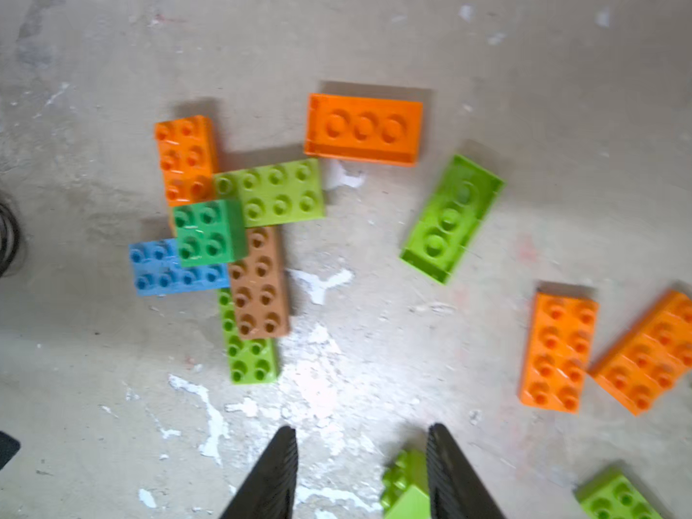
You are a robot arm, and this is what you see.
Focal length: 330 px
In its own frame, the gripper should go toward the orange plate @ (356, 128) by 0.1 inches left and 2.6 inches up.
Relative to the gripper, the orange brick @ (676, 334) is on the right.
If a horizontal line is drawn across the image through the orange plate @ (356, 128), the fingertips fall below it.
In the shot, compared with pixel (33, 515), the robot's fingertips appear higher.
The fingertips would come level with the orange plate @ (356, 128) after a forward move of 5.3 inches.
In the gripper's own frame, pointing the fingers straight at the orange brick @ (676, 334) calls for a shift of 6.8 inches right and 1.1 inches down.
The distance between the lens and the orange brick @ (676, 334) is 7.1 inches.
